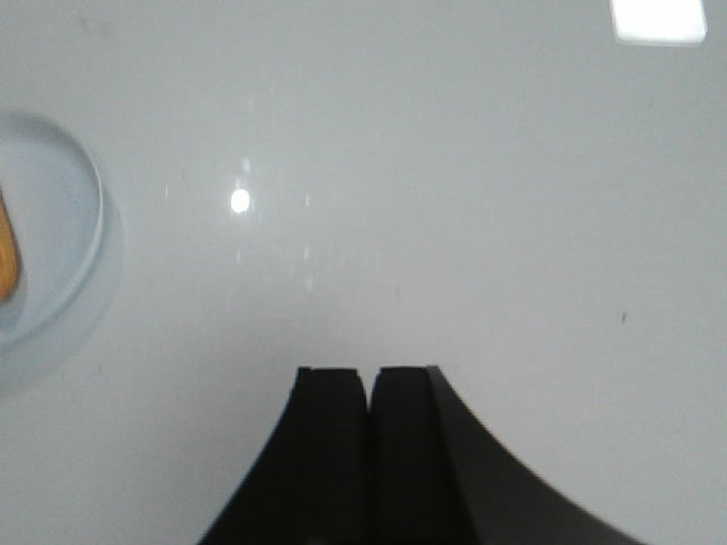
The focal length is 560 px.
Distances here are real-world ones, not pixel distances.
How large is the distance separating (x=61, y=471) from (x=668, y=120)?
491 millimetres

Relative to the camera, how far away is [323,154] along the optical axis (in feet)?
1.418

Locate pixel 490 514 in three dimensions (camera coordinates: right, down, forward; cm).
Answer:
(1.6, 3.1, 6.9)

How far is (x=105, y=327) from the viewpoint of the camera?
1.232 feet

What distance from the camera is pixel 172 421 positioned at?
34.9cm

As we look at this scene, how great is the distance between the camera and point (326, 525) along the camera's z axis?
0.070m

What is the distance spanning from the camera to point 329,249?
398mm

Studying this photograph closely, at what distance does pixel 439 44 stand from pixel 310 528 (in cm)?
46.6

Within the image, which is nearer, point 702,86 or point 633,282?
point 633,282

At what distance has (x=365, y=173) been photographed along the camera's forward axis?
42.5cm

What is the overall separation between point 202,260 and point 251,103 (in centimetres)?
14.2

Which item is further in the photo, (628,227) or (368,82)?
(368,82)

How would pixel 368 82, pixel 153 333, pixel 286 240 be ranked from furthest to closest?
pixel 368 82, pixel 286 240, pixel 153 333

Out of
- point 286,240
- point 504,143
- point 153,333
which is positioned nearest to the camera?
point 153,333

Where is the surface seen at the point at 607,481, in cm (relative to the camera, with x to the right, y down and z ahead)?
(14.5, 13.0, 33.1)

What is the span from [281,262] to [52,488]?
0.633ft

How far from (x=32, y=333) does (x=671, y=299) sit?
1.396ft

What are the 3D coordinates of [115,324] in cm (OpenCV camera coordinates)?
(-16.4, 4.3, 37.6)

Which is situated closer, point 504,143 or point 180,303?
point 180,303

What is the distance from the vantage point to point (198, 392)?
357 mm

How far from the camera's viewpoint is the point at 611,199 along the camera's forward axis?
41.2cm

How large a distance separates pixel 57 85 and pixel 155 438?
30.6 cm

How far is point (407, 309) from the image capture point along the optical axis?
37.8 cm
